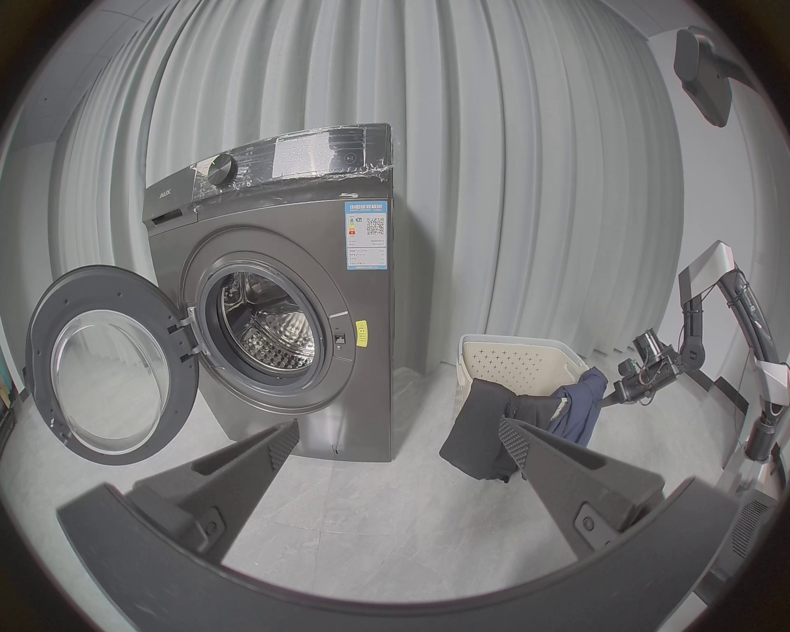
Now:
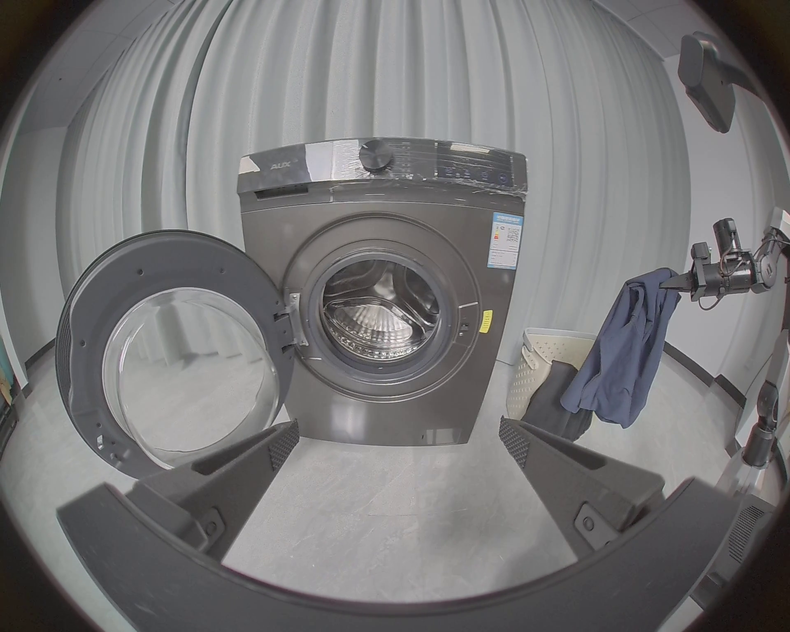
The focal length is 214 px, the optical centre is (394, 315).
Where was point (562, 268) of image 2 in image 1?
[523, 264]
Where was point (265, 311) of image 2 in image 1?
[160, 325]
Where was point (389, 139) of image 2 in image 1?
[237, 148]
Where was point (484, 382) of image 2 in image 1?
[383, 400]
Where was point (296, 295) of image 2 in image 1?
[192, 309]
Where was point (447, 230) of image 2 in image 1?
[294, 233]
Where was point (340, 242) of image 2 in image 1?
[212, 258]
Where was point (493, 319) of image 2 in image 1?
[370, 331]
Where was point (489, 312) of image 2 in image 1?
[362, 323]
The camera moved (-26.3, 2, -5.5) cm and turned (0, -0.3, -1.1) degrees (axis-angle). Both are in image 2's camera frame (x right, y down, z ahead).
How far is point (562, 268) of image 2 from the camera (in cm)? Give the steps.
In image 1: (523, 264)
Lens distortion: too large to triangulate
Depth by eye: about 87.4 cm
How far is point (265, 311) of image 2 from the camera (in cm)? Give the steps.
In image 1: (160, 325)
Lens distortion: too large to triangulate
Depth by eye: about 37.3 cm
